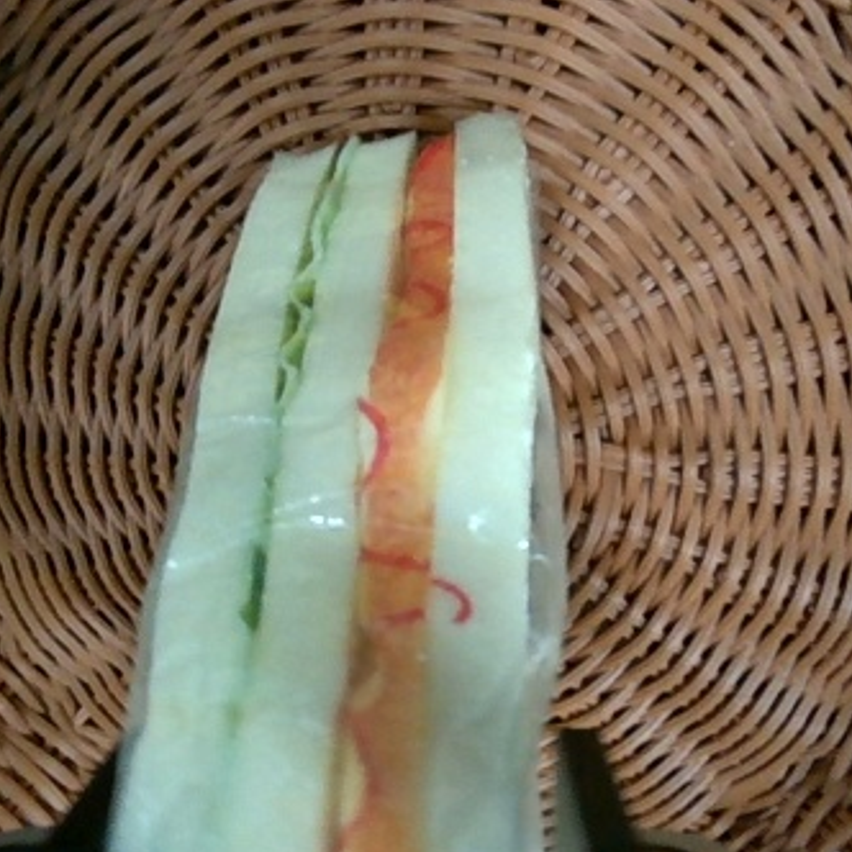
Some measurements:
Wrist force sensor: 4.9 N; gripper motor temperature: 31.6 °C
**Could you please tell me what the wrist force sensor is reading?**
The wrist force sensor is reading 4.9 N.

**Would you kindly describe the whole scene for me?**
A sandwich in clear plastic wrapping is seen in front of a brown woven wicker surface. It has pale bread with a thin green filling on one side and an orange-red filling with thin red strands on the other. Dark parts, likely the gripper's fingers, show at the bottom on both sides of it.

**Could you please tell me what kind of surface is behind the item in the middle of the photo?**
It is a brown woven surface that looks like wicker.

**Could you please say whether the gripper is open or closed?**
The gripper appears to be open, with its dark fingers apart on either side of the wrapped item.

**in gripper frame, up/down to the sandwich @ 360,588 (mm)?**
up 40

